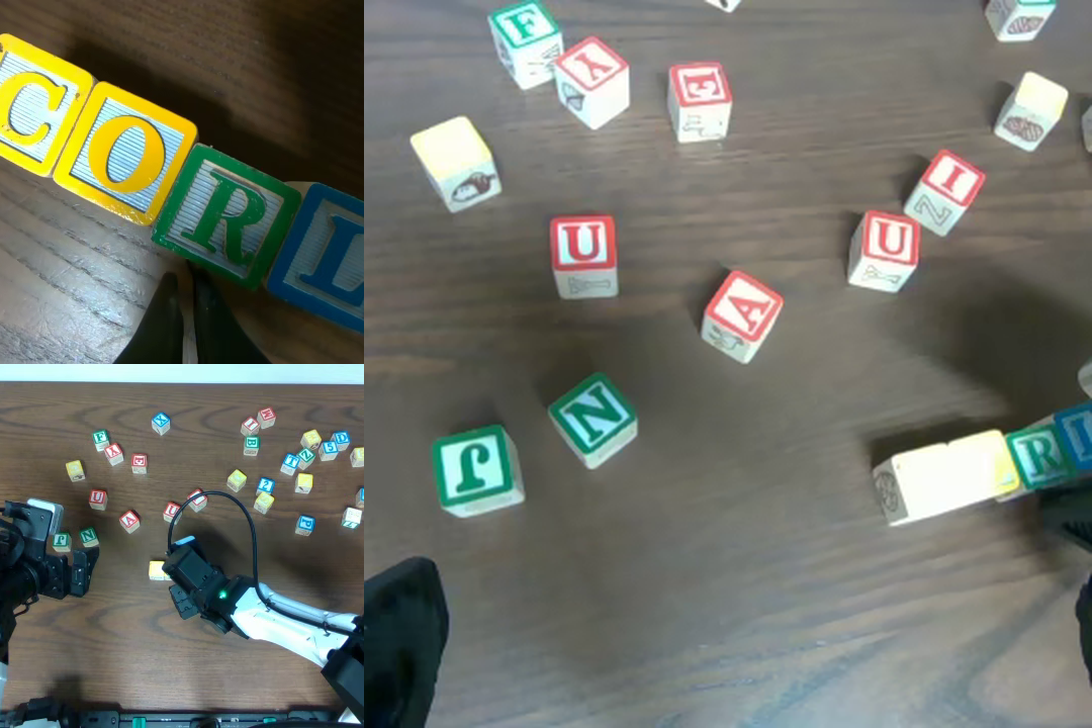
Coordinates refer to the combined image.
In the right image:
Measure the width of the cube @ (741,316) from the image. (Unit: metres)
Roughly 0.031 m.
